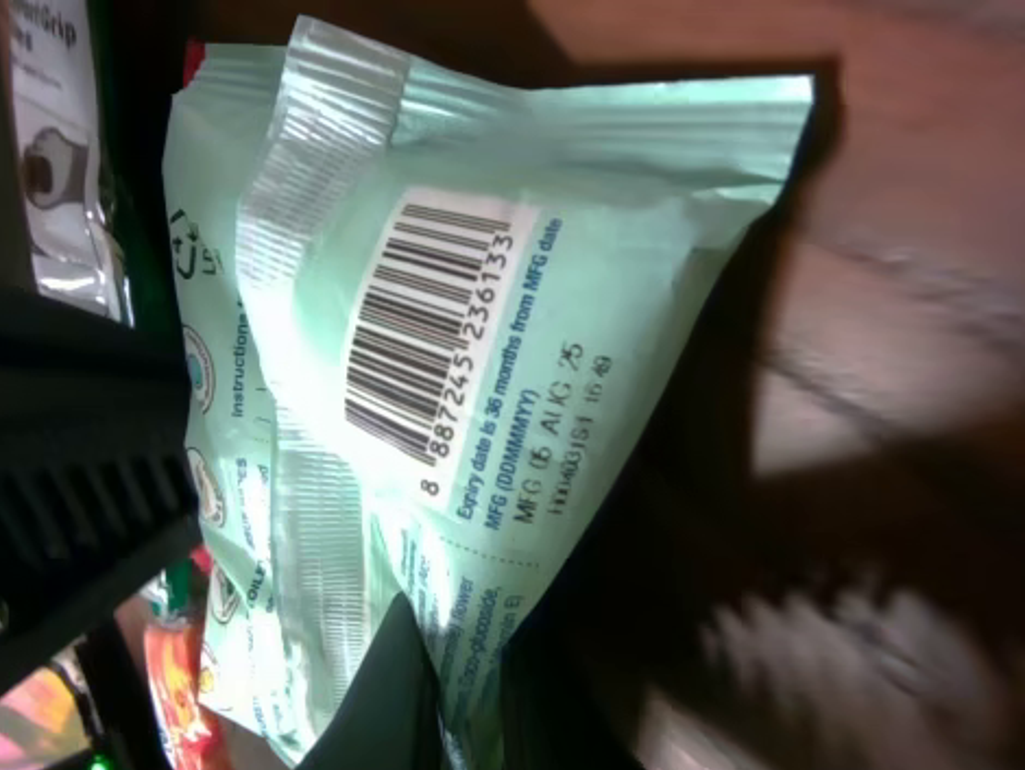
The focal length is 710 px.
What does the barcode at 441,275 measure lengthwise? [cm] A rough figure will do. 3
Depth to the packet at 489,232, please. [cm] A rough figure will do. 7
